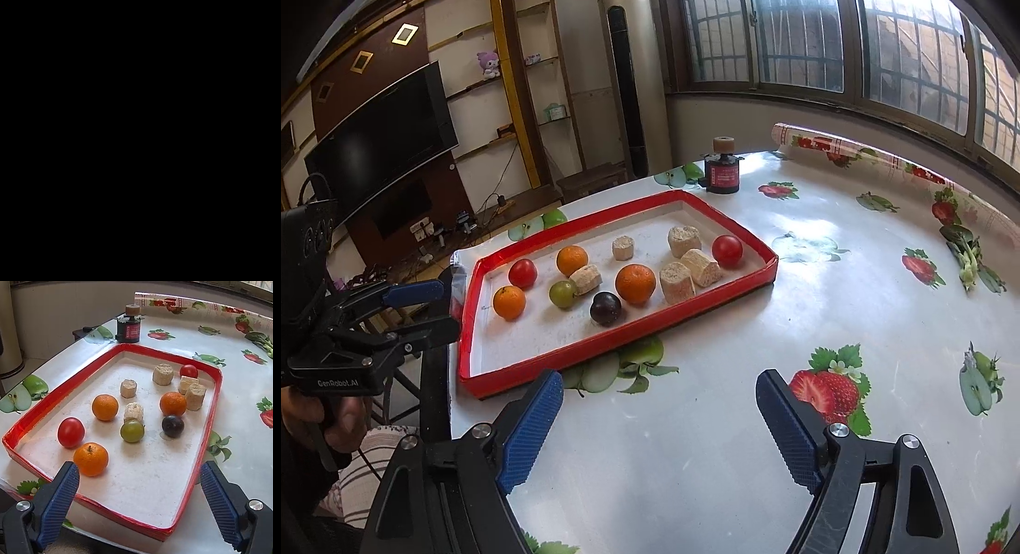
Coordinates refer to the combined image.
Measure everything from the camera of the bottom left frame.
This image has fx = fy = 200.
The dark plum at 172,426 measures 1 in across.
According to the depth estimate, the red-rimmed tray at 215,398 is 11 in from the camera.
